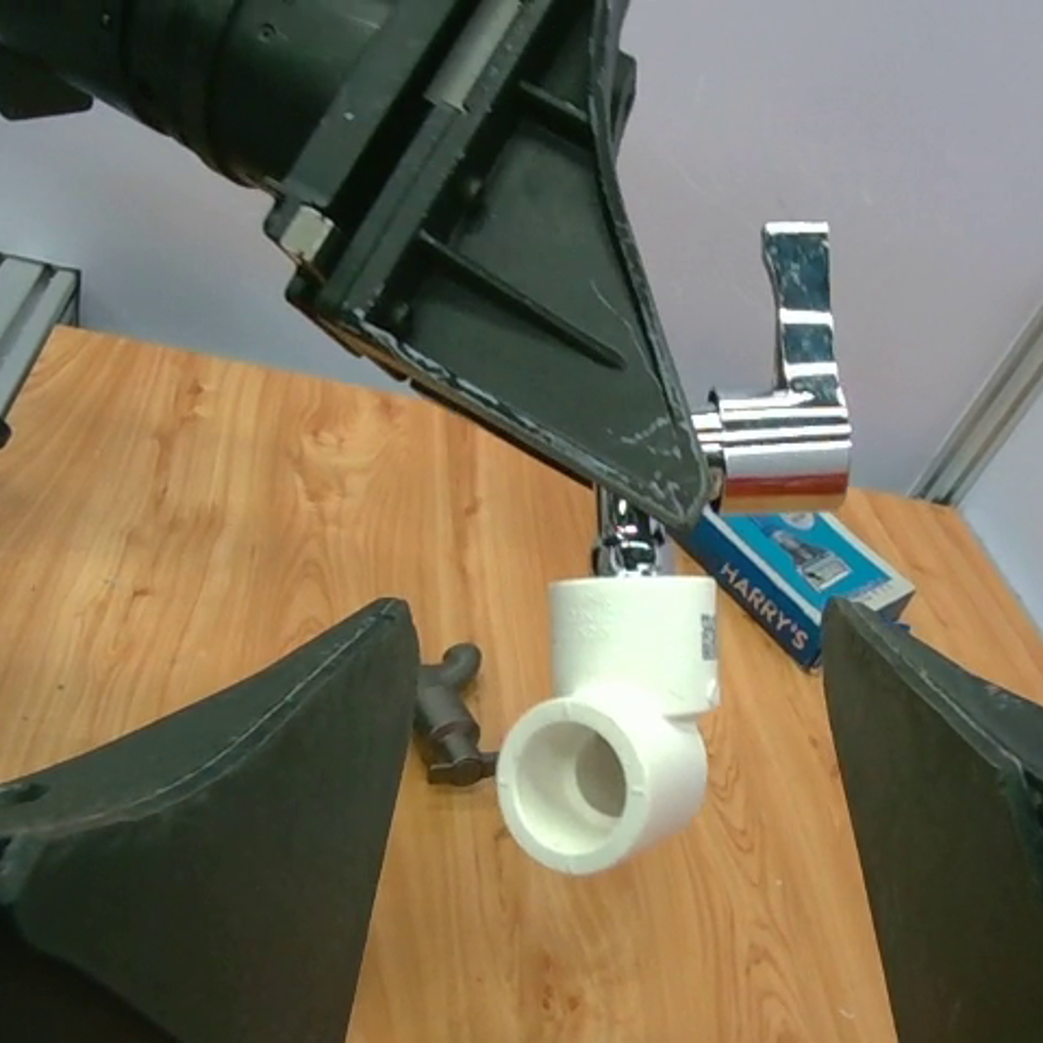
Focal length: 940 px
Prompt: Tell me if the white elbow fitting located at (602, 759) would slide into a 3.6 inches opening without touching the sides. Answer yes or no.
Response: yes

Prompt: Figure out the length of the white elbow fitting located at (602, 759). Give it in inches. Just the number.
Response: 2.2

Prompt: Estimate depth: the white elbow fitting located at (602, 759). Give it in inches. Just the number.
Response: 7.6

